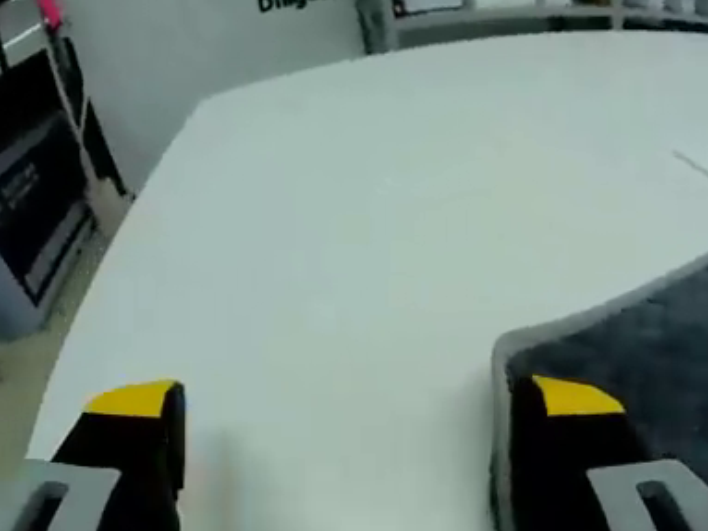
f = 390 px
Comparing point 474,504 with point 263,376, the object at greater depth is point 263,376.
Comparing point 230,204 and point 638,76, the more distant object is point 638,76.
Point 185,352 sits 6.9 inches from the camera.
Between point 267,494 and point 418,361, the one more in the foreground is point 267,494.
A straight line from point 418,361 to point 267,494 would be 3.1 inches long.
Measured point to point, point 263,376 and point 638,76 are 22.5 inches apart.
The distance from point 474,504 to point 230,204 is 10.2 inches.
